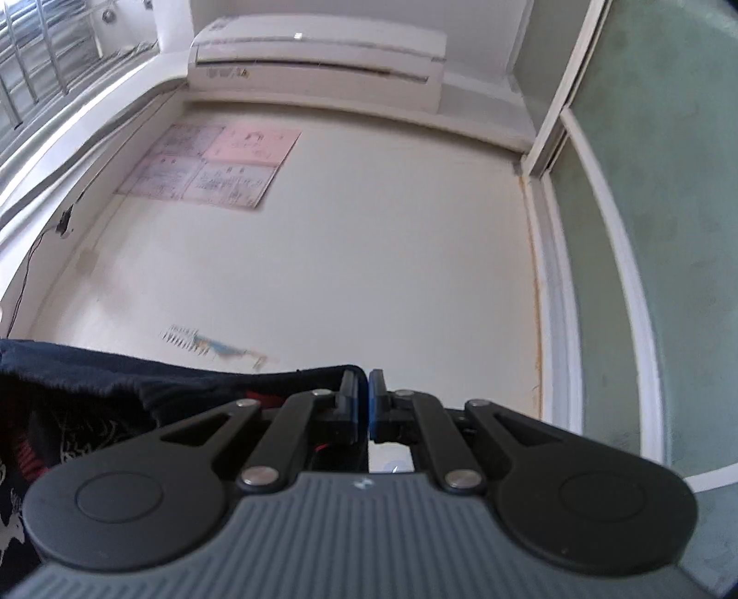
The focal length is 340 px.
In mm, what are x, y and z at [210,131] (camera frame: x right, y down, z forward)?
(-521, -553, 915)

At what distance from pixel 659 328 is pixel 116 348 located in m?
0.975

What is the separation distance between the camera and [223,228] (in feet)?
2.415

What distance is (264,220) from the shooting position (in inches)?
29.92

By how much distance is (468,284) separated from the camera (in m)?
0.734

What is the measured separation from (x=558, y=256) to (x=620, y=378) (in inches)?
14.61

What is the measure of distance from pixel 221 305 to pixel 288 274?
0.153 m

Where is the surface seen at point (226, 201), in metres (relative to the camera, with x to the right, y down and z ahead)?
(-0.365, -0.256, 0.780)

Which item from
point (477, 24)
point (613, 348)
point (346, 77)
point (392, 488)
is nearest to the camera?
point (392, 488)

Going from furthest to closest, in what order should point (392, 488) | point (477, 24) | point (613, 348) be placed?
point (477, 24), point (613, 348), point (392, 488)

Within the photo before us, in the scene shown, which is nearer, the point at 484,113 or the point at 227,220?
the point at 227,220

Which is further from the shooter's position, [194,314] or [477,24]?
[477,24]

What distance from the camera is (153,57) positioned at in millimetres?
910

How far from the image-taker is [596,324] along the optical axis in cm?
58.0

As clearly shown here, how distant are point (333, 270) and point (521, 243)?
48.2 centimetres

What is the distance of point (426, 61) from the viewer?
0.832 meters

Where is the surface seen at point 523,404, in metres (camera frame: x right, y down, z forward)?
(0.298, 0.199, 0.613)

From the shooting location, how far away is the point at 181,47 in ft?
3.035

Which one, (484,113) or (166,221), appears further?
(484,113)

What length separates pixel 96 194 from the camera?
0.699m

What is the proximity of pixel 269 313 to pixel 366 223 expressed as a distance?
30.6cm

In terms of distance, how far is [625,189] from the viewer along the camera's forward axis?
49.7 cm

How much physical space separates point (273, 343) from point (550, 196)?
0.814m
